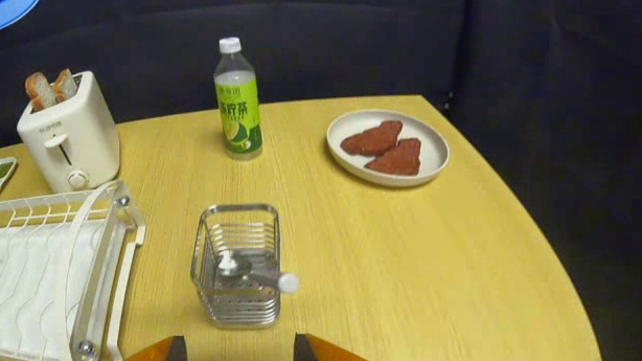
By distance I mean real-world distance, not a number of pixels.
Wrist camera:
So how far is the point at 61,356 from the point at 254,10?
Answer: approximately 73.5 centimetres
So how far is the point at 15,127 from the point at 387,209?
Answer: approximately 85.3 centimetres
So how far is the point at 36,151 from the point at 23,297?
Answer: approximately 24.3 centimetres
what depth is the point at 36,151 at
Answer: approximately 36.4 centimetres
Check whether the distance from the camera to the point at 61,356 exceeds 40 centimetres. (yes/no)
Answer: no
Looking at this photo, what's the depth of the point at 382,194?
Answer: approximately 47.3 centimetres
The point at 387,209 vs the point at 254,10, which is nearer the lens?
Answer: the point at 387,209
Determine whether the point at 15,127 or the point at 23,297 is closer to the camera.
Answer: the point at 23,297
